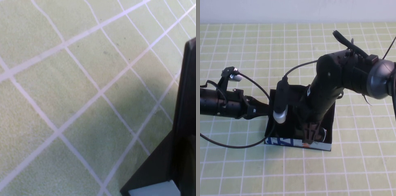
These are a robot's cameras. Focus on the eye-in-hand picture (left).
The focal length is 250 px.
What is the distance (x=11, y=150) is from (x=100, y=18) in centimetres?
13.3

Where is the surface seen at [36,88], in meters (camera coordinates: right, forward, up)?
(-0.034, 0.137, 0.005)

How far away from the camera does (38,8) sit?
0.16 meters

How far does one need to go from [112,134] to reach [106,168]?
23 millimetres

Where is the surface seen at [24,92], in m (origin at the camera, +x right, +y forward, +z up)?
(-0.039, 0.131, 0.003)

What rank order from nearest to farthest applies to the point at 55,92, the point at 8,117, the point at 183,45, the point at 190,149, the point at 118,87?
the point at 190,149 → the point at 8,117 → the point at 55,92 → the point at 118,87 → the point at 183,45

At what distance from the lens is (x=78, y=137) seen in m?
0.14

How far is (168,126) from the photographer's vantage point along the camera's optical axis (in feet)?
0.66

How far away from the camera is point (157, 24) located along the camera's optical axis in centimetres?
26.5

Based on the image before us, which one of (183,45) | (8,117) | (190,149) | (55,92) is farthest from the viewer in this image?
(183,45)

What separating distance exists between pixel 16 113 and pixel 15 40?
4.4 cm

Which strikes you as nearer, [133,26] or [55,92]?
[55,92]

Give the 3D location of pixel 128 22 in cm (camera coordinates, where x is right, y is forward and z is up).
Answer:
(2.8, 22.8, 7.0)

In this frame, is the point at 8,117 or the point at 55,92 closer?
the point at 8,117

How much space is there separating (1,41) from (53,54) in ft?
0.10

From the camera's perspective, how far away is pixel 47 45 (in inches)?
6.08

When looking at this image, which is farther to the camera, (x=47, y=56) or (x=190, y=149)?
(x=47, y=56)

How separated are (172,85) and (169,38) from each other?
0.07 m

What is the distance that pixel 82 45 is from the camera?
0.574ft

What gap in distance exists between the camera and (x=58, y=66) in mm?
154

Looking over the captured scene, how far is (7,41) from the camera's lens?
0.14 meters

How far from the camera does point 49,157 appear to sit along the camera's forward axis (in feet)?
0.41

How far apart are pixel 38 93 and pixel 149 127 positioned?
0.296ft
